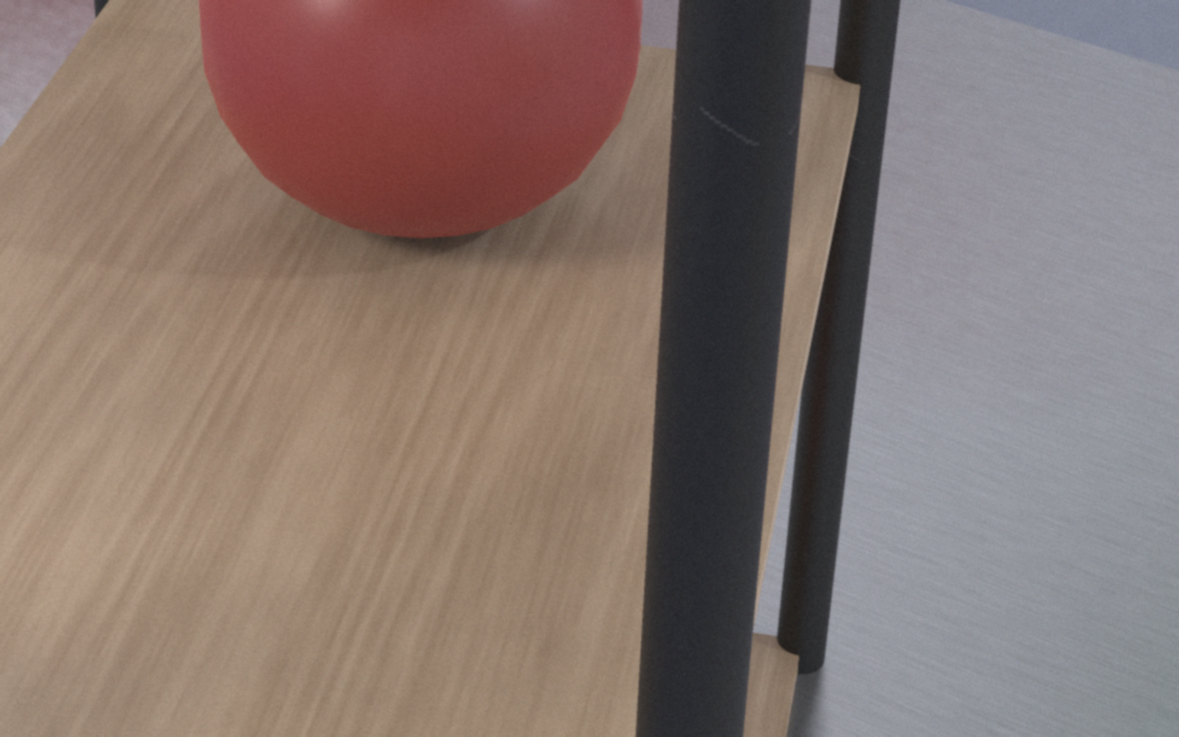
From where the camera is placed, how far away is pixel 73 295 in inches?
18.39

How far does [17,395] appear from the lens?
17.38 inches

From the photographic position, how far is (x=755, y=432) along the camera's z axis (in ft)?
0.88

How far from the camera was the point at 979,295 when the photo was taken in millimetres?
781

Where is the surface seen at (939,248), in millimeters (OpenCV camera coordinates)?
(109, -38, 802)

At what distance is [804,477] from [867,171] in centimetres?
8.5

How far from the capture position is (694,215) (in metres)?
0.25

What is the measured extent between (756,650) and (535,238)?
18.3cm

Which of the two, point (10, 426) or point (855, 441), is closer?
point (10, 426)

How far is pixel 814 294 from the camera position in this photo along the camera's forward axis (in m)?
0.48

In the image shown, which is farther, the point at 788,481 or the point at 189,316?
the point at 788,481

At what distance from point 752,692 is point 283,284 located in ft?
0.66

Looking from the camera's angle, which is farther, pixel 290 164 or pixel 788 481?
pixel 788 481

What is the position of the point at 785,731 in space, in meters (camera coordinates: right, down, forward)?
(0.047, 0.087, 0.612)

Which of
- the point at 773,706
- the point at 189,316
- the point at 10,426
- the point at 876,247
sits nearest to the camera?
the point at 10,426

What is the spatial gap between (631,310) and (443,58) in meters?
0.06

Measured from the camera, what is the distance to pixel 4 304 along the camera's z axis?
464 millimetres

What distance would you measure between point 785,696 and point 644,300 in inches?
7.11

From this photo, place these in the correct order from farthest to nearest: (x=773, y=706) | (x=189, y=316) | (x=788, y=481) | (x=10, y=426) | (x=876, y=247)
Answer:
1. (x=876, y=247)
2. (x=788, y=481)
3. (x=773, y=706)
4. (x=189, y=316)
5. (x=10, y=426)

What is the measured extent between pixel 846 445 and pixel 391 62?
20.0cm

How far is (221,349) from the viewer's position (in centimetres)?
45.5

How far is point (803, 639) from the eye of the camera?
0.63m

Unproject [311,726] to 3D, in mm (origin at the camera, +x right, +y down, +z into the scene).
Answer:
(-41, 53, 377)
